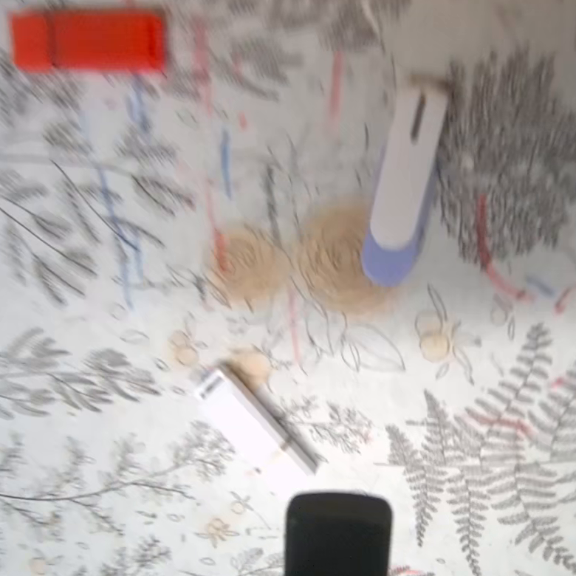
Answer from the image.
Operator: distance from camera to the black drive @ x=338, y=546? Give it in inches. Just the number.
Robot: 3.4
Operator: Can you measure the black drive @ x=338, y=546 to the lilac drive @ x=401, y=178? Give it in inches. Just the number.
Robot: 4.6
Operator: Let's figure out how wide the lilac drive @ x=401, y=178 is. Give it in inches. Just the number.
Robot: 0.7
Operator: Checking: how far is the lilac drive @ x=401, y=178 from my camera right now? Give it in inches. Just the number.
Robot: 6.4
